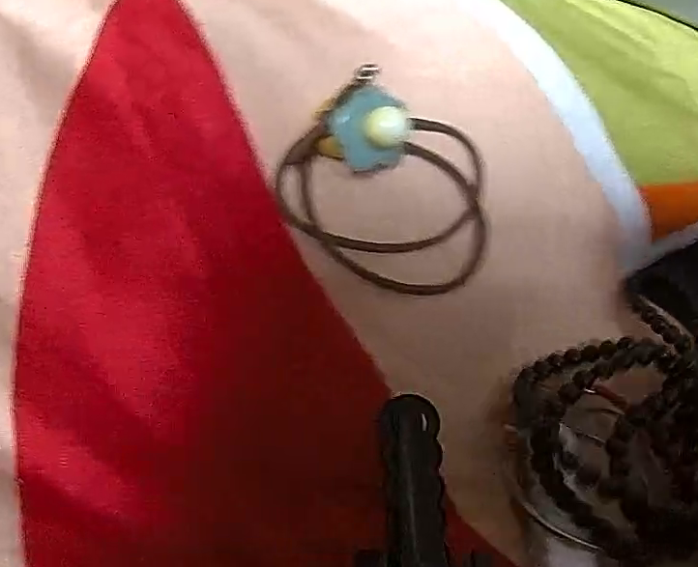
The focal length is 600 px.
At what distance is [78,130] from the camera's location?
143mm

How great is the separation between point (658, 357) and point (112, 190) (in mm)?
154

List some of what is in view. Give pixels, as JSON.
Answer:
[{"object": "flower-charm cord", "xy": [388, 191]}]

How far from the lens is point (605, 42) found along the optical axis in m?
0.202

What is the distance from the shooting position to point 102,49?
154 mm

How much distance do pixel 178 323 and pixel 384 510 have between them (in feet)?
0.213

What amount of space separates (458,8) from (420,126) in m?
0.050

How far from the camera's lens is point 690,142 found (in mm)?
194

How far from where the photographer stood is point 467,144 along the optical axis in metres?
0.184

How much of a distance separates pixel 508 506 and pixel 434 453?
27mm

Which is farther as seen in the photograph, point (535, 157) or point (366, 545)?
point (535, 157)

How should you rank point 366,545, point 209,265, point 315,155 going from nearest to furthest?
point 366,545
point 209,265
point 315,155

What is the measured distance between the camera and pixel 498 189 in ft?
0.596

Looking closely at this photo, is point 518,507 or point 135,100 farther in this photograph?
point 135,100

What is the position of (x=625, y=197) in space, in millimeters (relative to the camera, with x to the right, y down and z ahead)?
(91, -33, 185)

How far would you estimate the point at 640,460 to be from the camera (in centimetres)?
13.5

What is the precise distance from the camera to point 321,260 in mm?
160

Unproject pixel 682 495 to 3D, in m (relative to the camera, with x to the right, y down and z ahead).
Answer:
(0.085, 0.051, 0.127)
